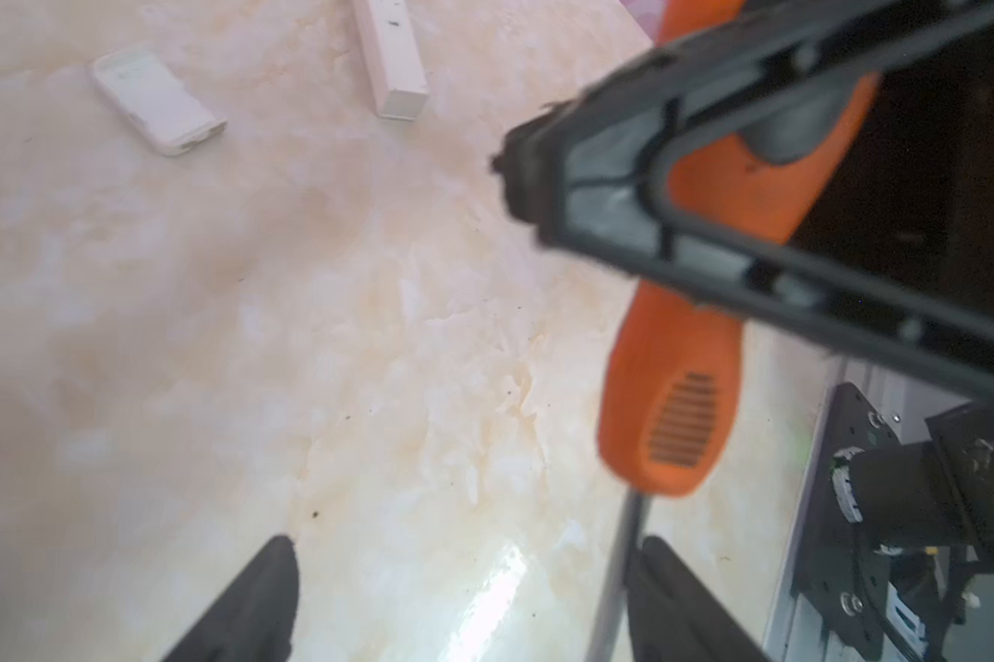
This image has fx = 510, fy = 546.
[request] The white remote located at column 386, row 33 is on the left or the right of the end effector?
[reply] left
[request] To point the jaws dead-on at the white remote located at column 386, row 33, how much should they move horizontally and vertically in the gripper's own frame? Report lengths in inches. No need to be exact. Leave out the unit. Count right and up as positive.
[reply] (-2, 3)
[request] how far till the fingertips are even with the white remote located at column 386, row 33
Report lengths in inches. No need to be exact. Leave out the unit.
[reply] 12
